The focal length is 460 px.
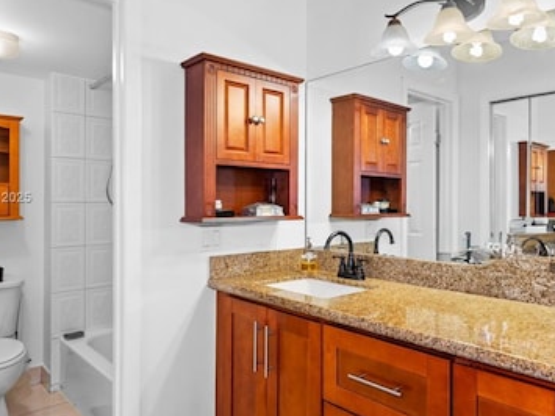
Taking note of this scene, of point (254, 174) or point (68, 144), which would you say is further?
point (68, 144)

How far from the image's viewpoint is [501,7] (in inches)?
60.8

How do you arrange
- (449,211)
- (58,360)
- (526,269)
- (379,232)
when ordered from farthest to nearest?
(58,360), (379,232), (449,211), (526,269)

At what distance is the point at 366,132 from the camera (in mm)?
2320

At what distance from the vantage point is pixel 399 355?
135 centimetres

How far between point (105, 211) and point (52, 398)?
55.3 inches

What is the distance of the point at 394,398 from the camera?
1363 mm

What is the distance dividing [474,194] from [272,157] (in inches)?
37.7

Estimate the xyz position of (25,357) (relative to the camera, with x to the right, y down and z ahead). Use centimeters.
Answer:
(-149, 89, 298)

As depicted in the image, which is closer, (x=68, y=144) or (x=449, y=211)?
(x=449, y=211)

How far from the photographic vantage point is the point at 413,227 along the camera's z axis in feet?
6.92

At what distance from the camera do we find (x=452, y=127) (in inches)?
75.9

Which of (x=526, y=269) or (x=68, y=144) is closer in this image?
(x=526, y=269)

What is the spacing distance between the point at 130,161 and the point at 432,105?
4.37 feet

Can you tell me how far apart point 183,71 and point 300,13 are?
86 cm

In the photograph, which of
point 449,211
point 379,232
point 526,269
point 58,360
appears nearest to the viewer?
point 526,269

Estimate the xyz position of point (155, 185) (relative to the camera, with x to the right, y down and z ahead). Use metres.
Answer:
(-0.52, -0.10, 2.08)

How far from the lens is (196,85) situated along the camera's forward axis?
206cm

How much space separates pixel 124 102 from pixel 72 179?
2040 mm

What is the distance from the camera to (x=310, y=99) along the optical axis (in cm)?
260

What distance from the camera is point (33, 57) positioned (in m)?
3.39

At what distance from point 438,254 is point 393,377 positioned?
0.78 metres

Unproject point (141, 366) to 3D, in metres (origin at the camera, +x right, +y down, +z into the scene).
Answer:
(-0.56, 0.67, 2.05)
